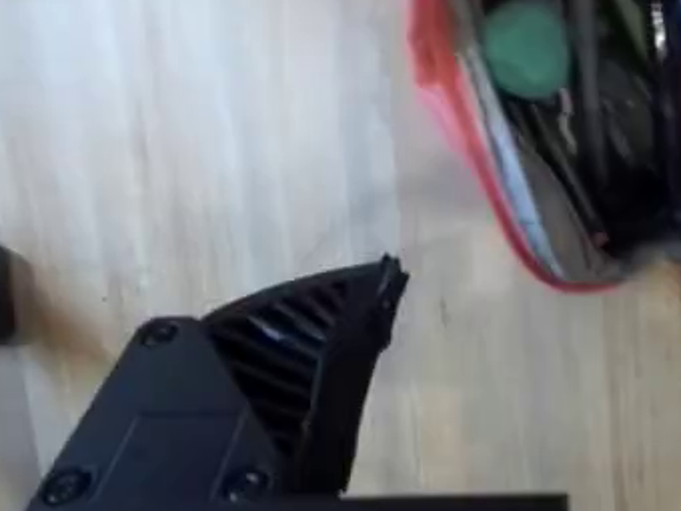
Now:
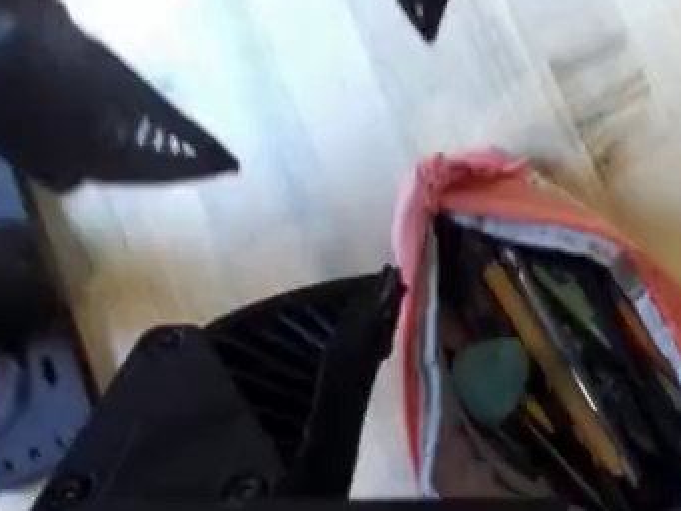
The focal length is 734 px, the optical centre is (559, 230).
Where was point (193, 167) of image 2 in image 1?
out of view
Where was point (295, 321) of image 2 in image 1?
on the gripper
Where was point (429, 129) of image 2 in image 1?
out of view
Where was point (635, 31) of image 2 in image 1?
out of view
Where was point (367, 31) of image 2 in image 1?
out of view
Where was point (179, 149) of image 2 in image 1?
out of view
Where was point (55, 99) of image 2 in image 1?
out of view
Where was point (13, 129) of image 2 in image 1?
out of view
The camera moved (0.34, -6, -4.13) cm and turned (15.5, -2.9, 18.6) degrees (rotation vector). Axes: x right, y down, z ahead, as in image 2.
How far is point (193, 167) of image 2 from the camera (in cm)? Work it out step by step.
Match in image 1: out of view, so can't triangulate
Depth by eye ≈ 29.5 cm
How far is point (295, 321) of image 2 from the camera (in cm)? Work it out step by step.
Match in image 1: it moves with the camera, so can't triangulate
Depth by eye ≈ 15.9 cm
